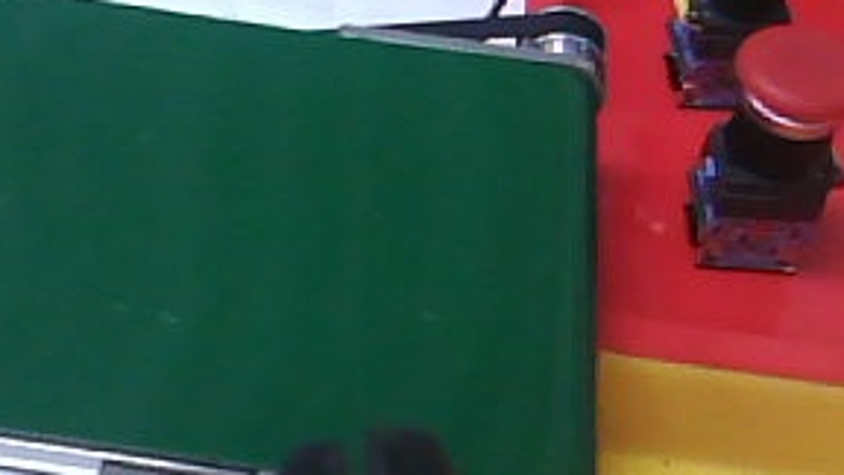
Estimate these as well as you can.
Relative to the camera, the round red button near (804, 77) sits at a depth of 0.412 m.
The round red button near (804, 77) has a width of 0.036 m.
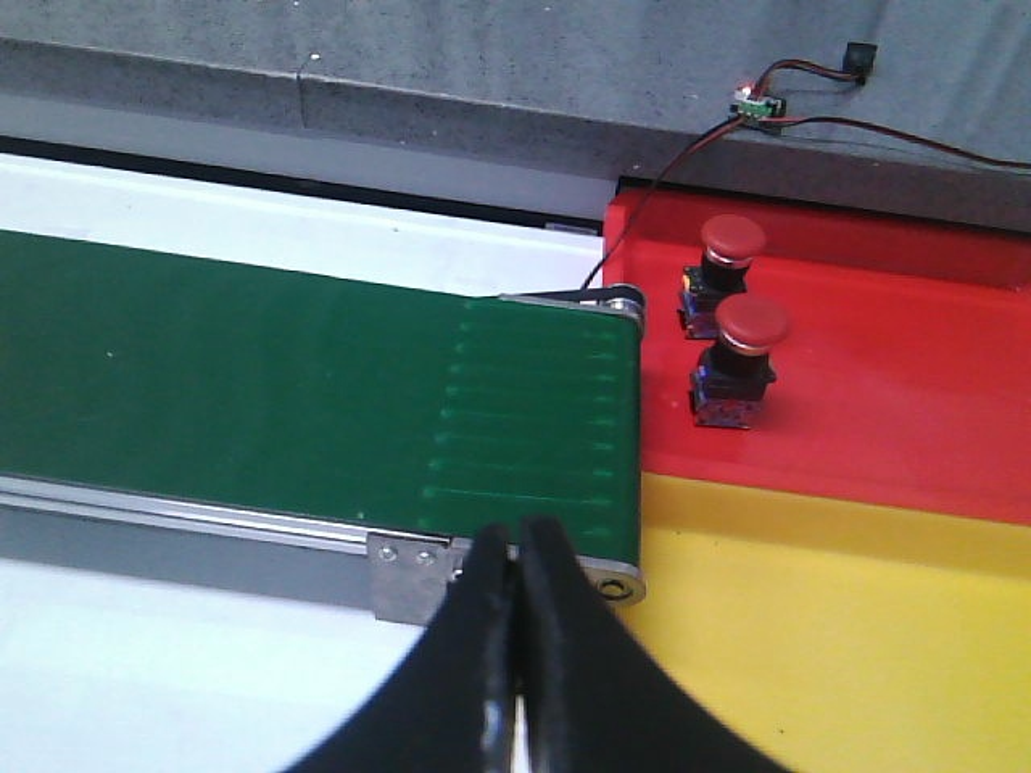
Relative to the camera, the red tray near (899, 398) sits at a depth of 0.489 m.
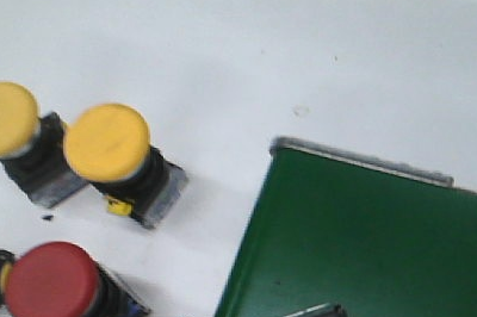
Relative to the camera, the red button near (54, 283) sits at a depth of 0.241 m.
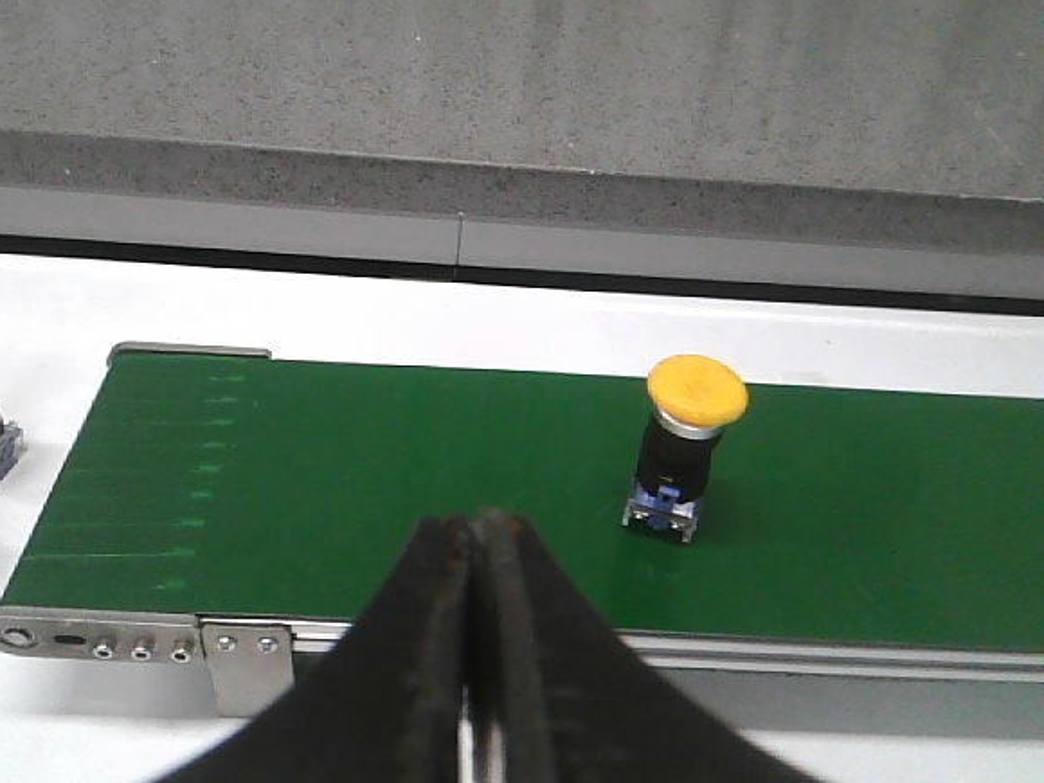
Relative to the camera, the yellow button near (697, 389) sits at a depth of 0.342 m.
